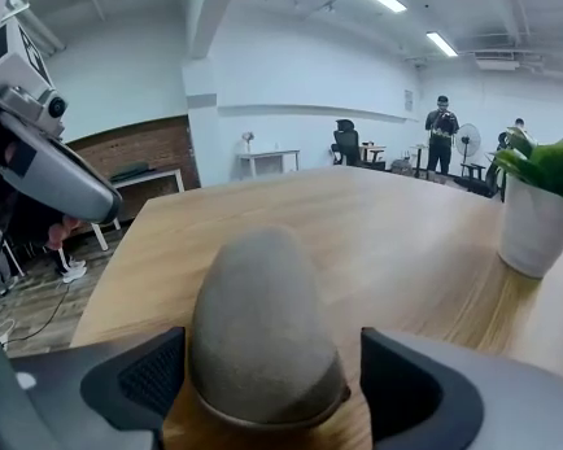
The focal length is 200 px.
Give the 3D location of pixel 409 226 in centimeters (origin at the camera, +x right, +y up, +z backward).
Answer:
(18.9, -0.1, -26.6)

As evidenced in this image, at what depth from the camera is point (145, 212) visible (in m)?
0.45

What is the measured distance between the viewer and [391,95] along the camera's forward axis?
3.80 metres

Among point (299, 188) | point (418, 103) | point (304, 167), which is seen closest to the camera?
point (299, 188)

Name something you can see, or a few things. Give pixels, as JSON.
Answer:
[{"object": "potted plant", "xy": [536, 226]}, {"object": "glasses case", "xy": [265, 309]}]

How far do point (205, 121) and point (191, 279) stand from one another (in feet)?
9.35

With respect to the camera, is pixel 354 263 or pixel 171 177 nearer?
pixel 354 263

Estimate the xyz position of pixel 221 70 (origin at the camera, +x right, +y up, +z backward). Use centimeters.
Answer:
(-81.9, 220.9, -232.2)

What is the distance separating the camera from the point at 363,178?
0.58 meters

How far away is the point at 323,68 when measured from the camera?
115.73 inches

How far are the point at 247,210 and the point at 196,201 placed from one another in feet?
0.61

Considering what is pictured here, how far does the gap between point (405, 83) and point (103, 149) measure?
20.662ft

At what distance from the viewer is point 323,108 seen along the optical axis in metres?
3.29

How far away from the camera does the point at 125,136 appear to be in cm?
211.1

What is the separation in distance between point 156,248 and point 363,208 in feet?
1.15

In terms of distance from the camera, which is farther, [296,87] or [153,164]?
[296,87]

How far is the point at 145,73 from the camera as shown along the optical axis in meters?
1.88

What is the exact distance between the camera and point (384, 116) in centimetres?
398.7
